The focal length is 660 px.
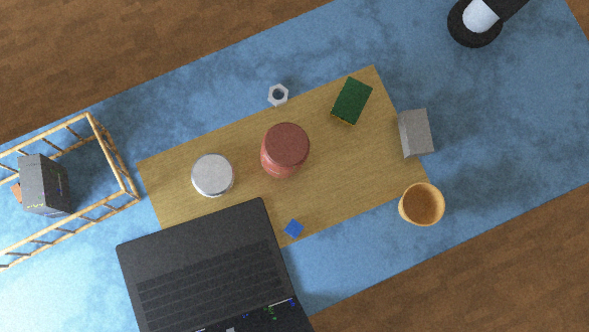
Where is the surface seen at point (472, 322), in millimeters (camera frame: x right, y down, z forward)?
(502, 441, 1942)

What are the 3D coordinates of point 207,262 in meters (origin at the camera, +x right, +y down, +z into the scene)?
(-0.167, 0.184, 1.274)

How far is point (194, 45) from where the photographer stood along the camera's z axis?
6.566ft

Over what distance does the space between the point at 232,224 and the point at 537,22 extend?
76.2 centimetres

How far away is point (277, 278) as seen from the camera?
4.199 ft

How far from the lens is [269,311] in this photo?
123.7 cm

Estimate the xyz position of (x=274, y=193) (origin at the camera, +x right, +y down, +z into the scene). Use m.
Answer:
(-0.040, 0.055, 1.317)

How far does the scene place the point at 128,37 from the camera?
198.9 cm

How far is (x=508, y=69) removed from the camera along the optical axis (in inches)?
54.88

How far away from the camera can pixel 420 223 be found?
127.0 cm

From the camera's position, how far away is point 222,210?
1292mm

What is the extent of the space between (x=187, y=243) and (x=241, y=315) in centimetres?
16.9

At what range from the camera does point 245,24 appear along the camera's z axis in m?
2.024

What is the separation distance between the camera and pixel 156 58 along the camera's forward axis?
1986 mm
